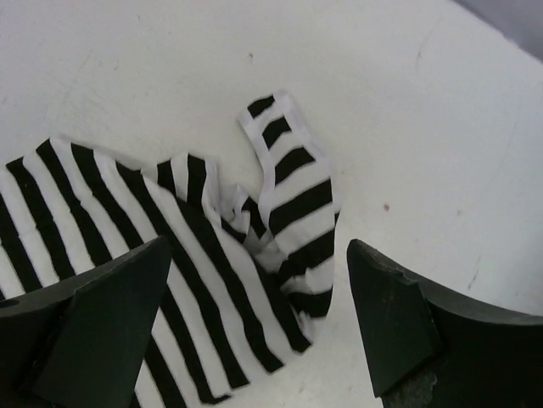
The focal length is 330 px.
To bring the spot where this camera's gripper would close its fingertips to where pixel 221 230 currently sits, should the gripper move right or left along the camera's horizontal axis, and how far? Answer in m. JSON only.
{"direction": "left", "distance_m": 0.039}

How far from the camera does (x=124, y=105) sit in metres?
0.34

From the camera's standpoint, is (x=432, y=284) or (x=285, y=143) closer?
(x=432, y=284)

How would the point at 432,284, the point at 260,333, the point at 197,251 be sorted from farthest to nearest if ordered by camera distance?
the point at 197,251 → the point at 260,333 → the point at 432,284

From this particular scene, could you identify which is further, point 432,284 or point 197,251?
point 197,251

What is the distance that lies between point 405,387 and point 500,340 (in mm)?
44

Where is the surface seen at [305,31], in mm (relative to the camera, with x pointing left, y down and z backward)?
(-35, -184, -343)

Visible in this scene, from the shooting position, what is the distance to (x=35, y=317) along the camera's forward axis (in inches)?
2.56

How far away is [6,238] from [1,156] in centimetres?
8.4

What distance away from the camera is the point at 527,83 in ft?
1.11

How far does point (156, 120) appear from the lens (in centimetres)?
33.9

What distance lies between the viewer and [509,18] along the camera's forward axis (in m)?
0.34

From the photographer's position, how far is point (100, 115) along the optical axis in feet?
1.11

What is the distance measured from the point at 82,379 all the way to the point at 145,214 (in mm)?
252

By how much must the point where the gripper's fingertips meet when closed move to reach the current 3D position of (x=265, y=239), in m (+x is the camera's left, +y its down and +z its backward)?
(-0.001, 0.012, -0.164)

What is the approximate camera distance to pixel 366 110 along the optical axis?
338 mm

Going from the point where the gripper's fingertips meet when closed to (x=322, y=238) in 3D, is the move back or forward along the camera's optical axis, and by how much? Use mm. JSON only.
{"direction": "forward", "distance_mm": 118}

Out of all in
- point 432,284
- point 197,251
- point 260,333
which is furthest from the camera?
point 197,251

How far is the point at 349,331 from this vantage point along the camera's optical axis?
0.33 metres

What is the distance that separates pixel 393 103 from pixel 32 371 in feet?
1.16

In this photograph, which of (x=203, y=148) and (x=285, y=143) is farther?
(x=203, y=148)

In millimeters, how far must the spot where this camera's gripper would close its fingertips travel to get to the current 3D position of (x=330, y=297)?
136

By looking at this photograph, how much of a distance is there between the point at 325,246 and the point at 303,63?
0.20 meters

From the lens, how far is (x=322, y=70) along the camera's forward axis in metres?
0.34

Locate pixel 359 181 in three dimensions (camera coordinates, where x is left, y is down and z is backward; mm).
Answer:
(-88, -28, -334)

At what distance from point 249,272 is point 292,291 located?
40 millimetres

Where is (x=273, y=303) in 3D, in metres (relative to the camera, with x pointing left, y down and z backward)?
(-0.002, 0.078, -0.276)
